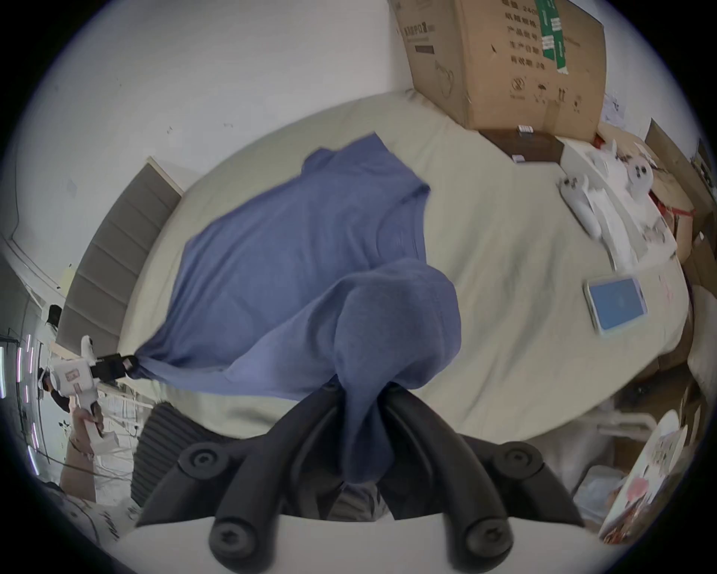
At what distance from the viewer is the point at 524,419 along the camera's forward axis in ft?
0.486

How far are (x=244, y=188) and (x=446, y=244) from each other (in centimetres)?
60.1

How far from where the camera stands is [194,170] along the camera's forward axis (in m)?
0.921

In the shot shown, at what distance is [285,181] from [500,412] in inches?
23.27

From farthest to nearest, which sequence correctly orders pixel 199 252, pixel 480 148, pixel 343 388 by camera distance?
pixel 199 252, pixel 480 148, pixel 343 388

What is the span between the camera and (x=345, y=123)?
22.33 inches

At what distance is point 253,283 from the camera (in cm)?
33.4

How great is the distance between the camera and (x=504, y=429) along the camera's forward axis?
6.00 inches

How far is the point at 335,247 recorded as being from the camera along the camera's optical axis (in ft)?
1.017

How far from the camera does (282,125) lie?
2.677ft

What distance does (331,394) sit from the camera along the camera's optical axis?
8.7 centimetres

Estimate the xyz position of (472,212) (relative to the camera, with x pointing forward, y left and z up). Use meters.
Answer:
(0.276, -0.170, 0.112)

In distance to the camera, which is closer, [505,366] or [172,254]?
[505,366]

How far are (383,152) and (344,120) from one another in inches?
14.70

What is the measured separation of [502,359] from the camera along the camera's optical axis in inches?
7.33

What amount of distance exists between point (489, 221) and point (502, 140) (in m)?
0.301

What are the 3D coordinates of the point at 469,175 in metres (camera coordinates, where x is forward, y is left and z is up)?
(0.312, -0.198, 0.199)

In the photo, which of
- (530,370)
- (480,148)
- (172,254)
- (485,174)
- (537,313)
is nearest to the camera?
(530,370)

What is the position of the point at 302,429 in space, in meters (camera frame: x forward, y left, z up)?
(0.062, 0.020, -0.050)

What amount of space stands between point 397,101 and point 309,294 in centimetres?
79.7

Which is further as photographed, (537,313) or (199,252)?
(199,252)

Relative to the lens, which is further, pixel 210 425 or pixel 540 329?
pixel 210 425

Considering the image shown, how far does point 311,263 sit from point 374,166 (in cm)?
23.4
